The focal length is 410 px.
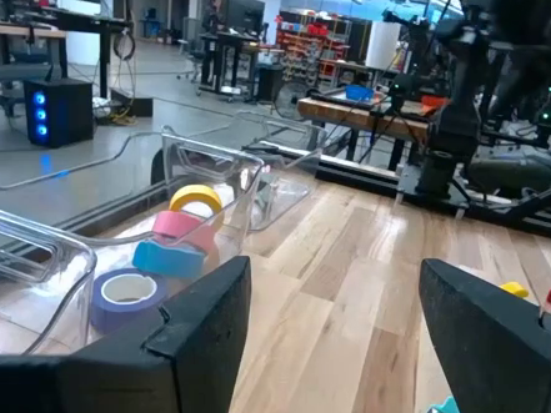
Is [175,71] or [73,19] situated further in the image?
[175,71]

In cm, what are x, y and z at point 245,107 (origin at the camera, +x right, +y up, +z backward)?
(-34.9, 117.3, -487.2)

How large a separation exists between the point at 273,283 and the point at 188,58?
5.44m

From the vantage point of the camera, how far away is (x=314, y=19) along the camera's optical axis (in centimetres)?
432.4

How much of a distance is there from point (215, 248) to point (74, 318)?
0.15 meters

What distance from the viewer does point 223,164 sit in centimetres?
59.4

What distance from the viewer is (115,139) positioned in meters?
3.91

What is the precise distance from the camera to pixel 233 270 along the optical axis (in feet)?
0.31

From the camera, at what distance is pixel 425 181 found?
71.8 cm

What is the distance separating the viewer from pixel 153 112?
4.73 metres

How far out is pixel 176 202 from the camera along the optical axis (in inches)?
18.07

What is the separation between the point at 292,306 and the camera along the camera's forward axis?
395 millimetres

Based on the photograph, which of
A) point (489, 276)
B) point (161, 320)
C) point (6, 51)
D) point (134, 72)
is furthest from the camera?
point (134, 72)

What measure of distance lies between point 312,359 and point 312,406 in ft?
0.15

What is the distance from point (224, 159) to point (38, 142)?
3510 millimetres

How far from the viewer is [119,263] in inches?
15.01

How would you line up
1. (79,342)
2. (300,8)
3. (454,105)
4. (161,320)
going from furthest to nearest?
(300,8) > (454,105) > (79,342) > (161,320)

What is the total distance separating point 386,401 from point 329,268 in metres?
0.19

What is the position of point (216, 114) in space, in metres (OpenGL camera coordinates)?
(-0.666, 1.060, -4.717)

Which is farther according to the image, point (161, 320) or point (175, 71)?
point (175, 71)

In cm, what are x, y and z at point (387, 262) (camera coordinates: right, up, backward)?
(14.3, -7.1, -50.4)

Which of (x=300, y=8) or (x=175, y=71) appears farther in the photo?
(x=175, y=71)

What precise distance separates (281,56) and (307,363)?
4587mm
